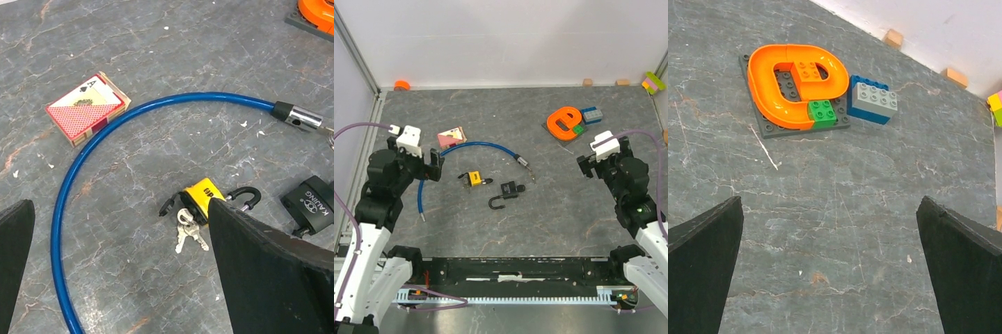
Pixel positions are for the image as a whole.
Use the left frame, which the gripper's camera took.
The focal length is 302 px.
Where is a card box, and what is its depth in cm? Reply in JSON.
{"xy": [87, 108], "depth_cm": 40.5}
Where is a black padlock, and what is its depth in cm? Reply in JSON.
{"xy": [316, 204], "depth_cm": 34.2}
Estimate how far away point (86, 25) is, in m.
0.49
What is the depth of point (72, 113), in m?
0.40
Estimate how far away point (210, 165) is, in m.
0.39
